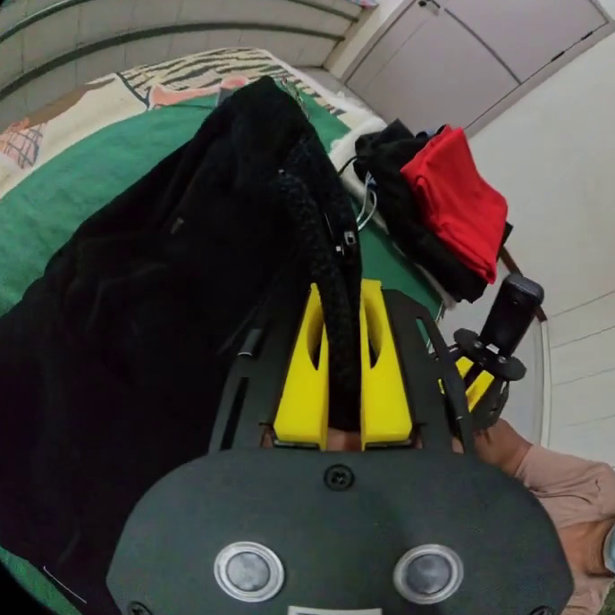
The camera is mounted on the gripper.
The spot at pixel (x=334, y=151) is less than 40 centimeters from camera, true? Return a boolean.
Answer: false
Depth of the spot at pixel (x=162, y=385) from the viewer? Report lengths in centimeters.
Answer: 25.9 centimeters
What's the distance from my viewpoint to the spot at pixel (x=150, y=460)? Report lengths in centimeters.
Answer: 22.9 centimeters
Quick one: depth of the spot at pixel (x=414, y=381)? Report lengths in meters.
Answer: 0.073 meters
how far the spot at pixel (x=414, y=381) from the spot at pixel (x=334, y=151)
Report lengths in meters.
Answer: 0.564 meters
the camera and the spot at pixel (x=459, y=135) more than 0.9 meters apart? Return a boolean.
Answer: false
